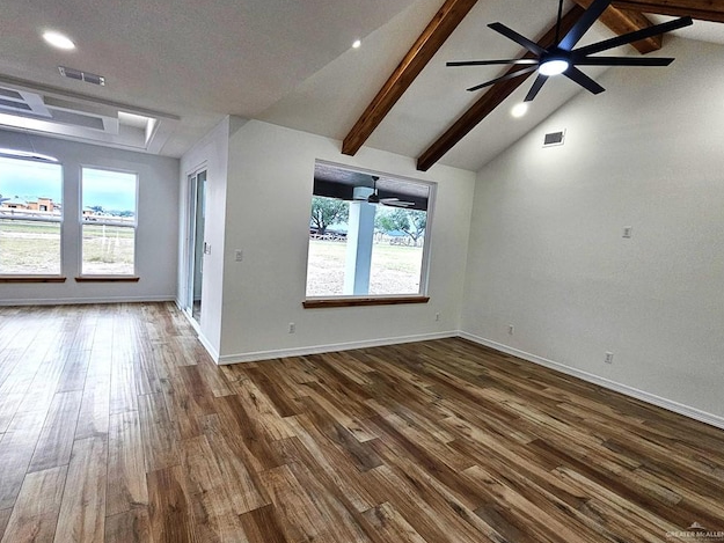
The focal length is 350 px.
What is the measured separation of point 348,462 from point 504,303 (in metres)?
3.59

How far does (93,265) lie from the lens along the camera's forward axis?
19.5 ft

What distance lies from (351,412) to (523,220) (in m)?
3.54

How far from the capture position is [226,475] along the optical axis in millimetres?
2080

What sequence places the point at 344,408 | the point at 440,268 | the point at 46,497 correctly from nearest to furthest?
the point at 46,497 → the point at 344,408 → the point at 440,268

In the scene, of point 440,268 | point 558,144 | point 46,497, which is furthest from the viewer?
point 440,268

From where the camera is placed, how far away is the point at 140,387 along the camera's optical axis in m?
3.08

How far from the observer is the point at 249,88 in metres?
2.84

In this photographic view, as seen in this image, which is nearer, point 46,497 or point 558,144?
point 46,497

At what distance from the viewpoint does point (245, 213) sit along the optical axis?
370cm

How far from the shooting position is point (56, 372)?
321 cm

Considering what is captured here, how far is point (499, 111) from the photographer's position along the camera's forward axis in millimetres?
4229

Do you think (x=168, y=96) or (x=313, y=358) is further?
(x=313, y=358)

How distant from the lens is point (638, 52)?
146 inches

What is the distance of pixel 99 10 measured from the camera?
1.91m

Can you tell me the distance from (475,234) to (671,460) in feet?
11.6

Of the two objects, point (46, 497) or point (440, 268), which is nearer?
point (46, 497)

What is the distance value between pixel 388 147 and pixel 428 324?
2653 millimetres

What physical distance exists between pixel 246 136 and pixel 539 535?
12.9 ft

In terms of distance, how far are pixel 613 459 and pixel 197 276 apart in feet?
18.0

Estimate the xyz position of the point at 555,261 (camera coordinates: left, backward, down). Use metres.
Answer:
(-2.47, -4.48, -0.13)

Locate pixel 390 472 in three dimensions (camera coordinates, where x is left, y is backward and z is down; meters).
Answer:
(-0.18, -2.23, 1.28)

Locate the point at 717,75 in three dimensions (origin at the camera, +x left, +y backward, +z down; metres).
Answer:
(-3.33, -3.29, -1.83)
